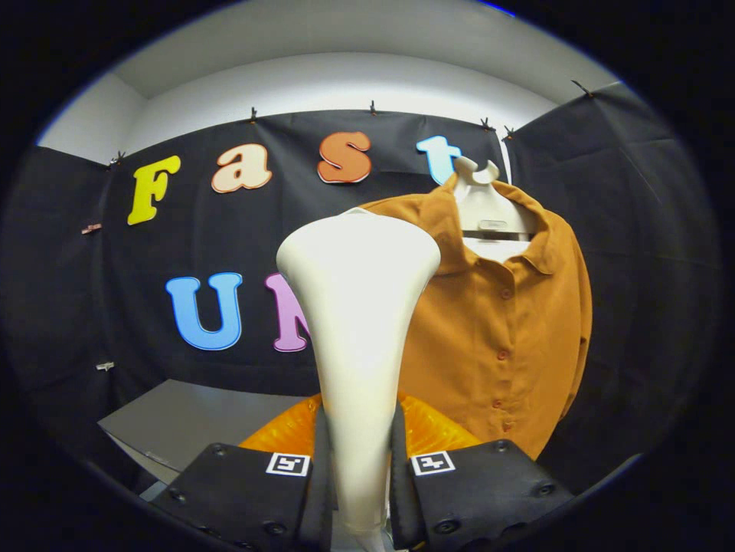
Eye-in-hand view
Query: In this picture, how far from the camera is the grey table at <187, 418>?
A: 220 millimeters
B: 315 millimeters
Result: B
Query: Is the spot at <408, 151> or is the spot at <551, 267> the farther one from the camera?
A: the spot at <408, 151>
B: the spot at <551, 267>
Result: A
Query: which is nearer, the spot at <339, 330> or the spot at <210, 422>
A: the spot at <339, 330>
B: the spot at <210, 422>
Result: A
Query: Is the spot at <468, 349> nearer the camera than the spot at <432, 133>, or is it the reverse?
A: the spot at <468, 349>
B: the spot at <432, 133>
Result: A
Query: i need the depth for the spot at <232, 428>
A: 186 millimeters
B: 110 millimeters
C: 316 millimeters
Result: C
